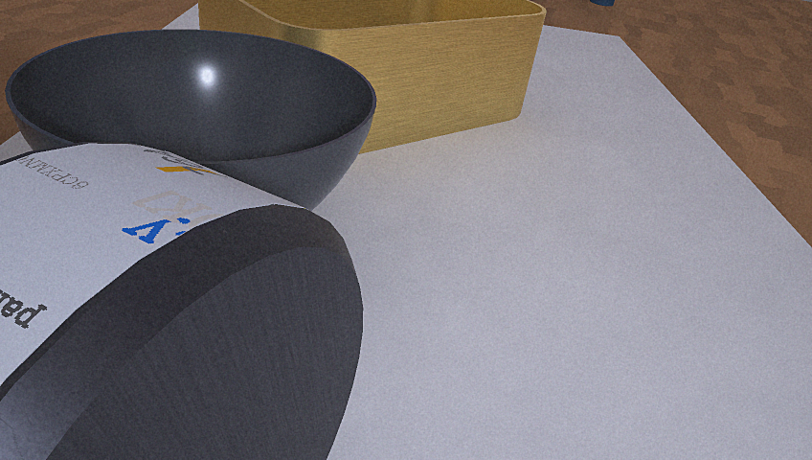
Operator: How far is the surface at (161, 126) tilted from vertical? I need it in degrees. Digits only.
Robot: 35
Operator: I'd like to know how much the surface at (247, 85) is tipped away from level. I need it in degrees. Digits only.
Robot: 65
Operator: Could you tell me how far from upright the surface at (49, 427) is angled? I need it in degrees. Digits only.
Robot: 38
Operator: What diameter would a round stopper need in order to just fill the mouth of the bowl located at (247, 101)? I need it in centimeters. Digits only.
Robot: 10.0
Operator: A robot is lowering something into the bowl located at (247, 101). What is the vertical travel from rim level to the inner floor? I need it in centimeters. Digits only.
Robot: 4.8
